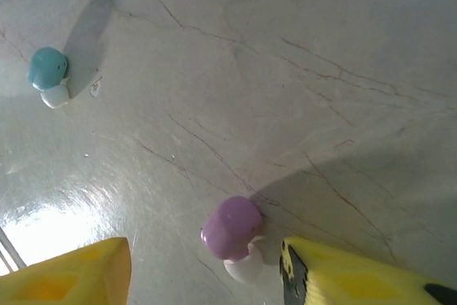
Of the two ends of the x-interval covering the purple earbud at pixel (232, 228) and the teal earbud at pixel (48, 70), which, left or right, is set by the purple earbud at pixel (232, 228)?
Answer: Right.
Suppose the image is mirrored top-to-bottom; is the purple earbud at pixel (232, 228) then positioned higher in it than the teal earbud at pixel (48, 70)?
Answer: Yes.
To pass between the teal earbud at pixel (48, 70) and the purple earbud at pixel (232, 228) without going around either, which side of the purple earbud at pixel (232, 228) should the fingers skim past, right or left?
Answer: Left.
Does a band rising from the image's bottom edge touch the purple earbud at pixel (232, 228) before it touches the teal earbud at pixel (48, 70)?
Answer: Yes.
